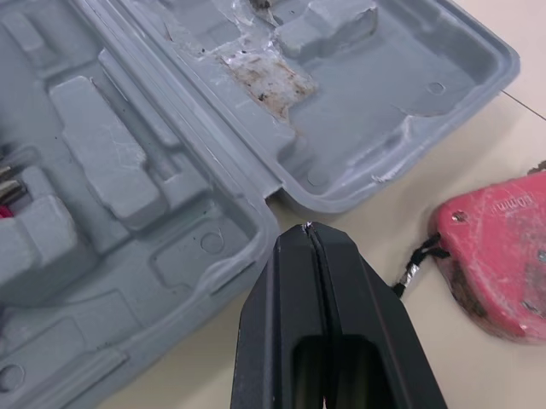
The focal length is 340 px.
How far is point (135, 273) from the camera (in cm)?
11.4
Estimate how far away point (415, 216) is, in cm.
13.2
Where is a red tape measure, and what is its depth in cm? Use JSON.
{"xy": [499, 256], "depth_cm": 11.4}
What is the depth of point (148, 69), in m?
0.132
